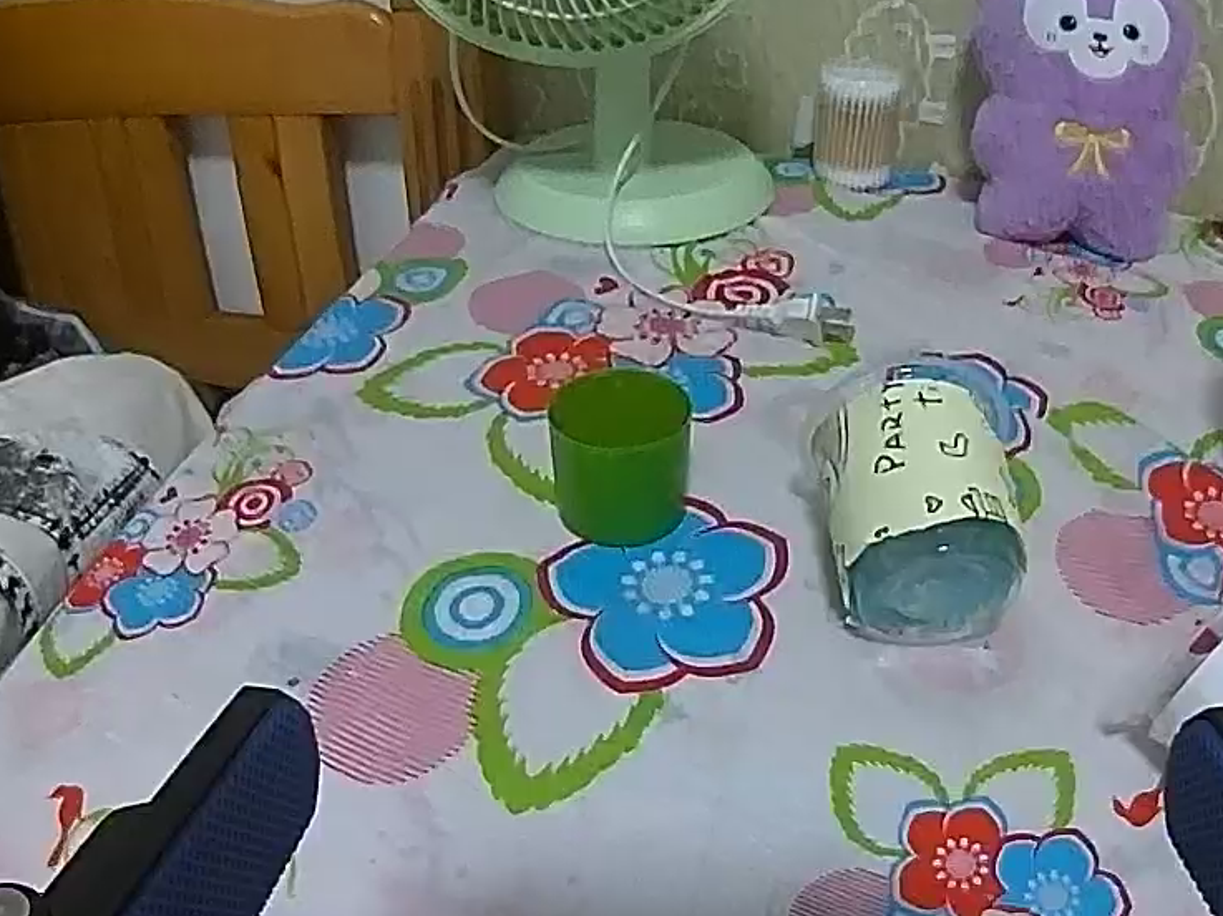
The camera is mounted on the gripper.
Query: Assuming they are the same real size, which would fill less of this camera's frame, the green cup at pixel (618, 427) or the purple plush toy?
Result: the purple plush toy
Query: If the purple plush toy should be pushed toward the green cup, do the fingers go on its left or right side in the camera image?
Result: right
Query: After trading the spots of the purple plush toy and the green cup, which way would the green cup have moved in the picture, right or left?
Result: right
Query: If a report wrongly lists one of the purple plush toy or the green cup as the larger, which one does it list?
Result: the green cup
